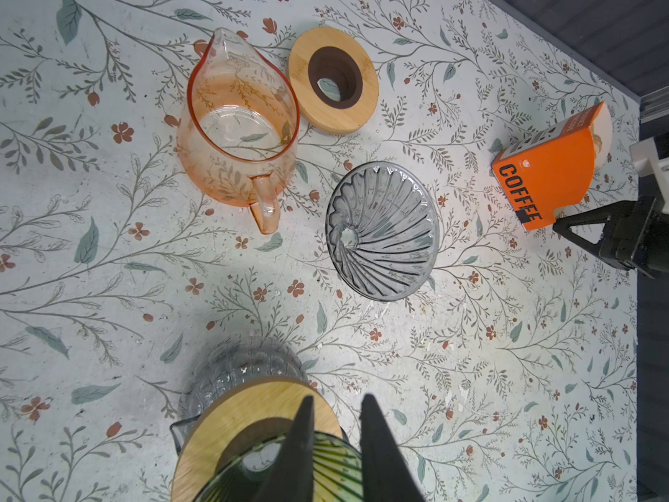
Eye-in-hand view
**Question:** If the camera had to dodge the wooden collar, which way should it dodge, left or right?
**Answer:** right

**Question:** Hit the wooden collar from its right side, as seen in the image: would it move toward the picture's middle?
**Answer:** no

